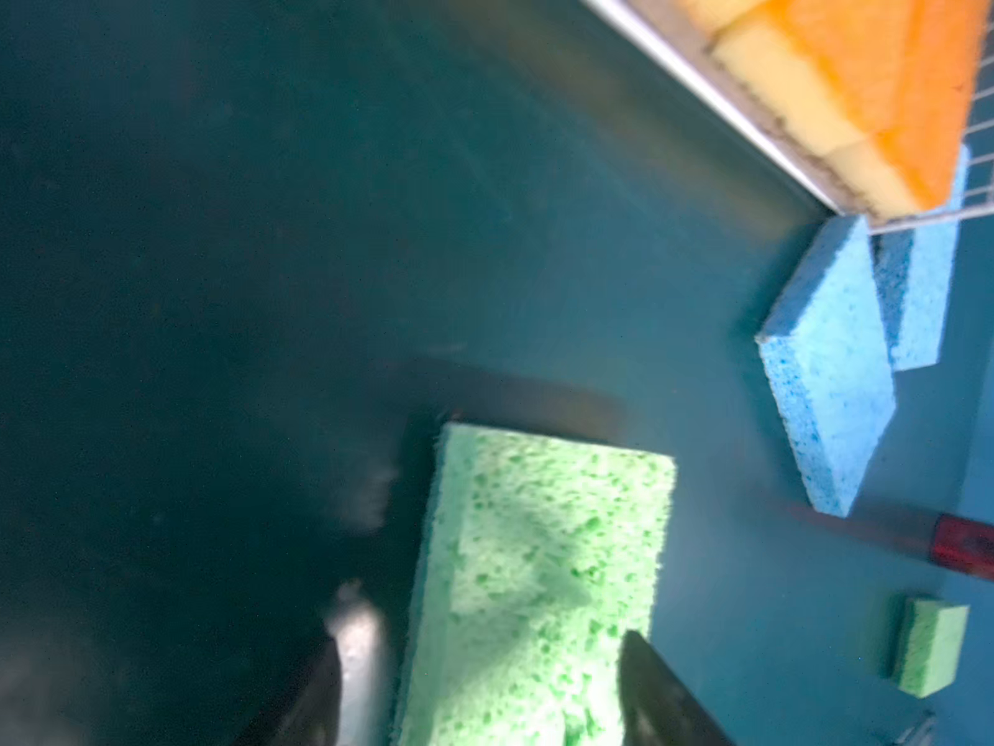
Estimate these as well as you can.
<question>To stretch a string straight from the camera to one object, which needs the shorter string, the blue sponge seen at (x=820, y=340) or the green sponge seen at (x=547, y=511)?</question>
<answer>The green sponge</answer>
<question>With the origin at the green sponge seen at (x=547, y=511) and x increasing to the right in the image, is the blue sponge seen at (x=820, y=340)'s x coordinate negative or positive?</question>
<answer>Positive</answer>
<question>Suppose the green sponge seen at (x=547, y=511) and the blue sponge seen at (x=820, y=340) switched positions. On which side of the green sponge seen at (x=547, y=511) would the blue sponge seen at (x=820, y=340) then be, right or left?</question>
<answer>Left</answer>
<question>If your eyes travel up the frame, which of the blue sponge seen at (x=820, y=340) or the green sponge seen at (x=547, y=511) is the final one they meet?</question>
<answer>The blue sponge</answer>
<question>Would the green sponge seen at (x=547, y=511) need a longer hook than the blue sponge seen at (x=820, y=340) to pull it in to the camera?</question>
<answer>No</answer>
